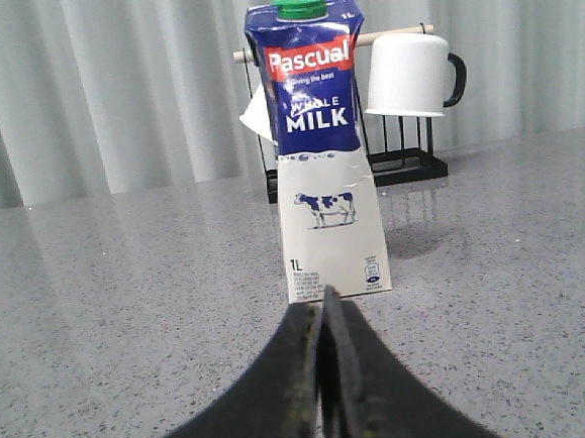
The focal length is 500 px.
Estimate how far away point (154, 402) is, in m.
0.271
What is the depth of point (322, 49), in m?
0.291
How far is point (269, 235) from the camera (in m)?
0.500
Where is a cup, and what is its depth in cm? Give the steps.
Position in the image: (407, 61)
Endpoints: (415, 115), (419, 33)
Span in pixels = √((419 - 415)² + (115 - 33)²) = 82 px
True span ≈ 8.5 cm
Distance = focal length · true span / span in pixels = 500 · 8.5 / 82 = 51.8 cm
